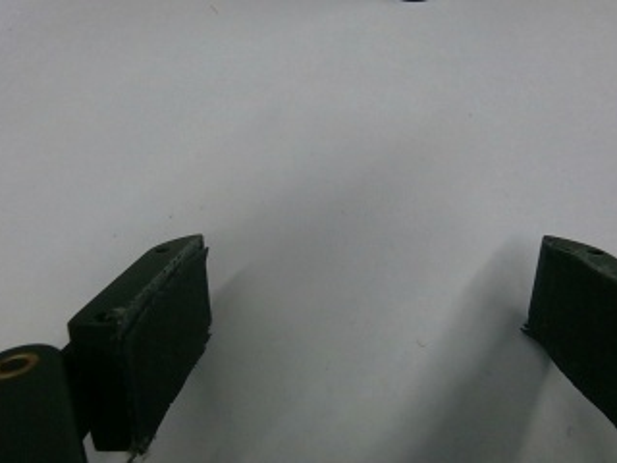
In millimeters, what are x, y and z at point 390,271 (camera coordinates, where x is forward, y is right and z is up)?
(117, 23, -11)

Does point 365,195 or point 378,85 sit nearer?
point 365,195

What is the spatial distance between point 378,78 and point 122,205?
9.7 centimetres

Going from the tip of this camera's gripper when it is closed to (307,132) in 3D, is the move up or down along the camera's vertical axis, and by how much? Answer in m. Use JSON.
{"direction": "up", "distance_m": 0.041}

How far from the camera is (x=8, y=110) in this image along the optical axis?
15.2cm

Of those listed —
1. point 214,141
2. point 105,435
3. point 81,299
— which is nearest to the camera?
point 105,435

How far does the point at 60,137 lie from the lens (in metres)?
0.15

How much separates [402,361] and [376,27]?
0.13 meters

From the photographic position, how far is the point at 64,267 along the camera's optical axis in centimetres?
12.4

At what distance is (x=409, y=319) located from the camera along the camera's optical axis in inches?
4.34

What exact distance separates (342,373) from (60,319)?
3.03 inches

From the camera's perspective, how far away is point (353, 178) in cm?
13.1

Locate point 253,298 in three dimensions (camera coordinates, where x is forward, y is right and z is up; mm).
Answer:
(116, -15, -18)

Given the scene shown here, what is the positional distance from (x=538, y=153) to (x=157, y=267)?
0.12 metres

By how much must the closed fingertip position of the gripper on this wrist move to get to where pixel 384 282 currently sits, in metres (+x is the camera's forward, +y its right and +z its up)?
(0.003, 0.005, -0.007)

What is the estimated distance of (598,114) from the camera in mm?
137

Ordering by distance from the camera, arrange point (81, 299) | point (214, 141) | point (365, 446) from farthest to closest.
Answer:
point (214, 141)
point (81, 299)
point (365, 446)

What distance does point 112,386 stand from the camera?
0.06 meters

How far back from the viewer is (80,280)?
0.398ft

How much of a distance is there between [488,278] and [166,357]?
3.35 inches

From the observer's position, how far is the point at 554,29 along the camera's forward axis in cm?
15.7

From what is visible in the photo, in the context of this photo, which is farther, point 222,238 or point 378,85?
point 378,85

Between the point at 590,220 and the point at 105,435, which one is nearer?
the point at 105,435

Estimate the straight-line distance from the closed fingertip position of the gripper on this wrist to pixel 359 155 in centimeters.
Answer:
3.9

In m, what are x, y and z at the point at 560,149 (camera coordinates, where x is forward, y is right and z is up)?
(0.131, 0.082, 0.027)

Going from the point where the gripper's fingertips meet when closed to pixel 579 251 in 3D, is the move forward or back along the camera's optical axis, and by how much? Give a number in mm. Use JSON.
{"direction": "back", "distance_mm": 36}
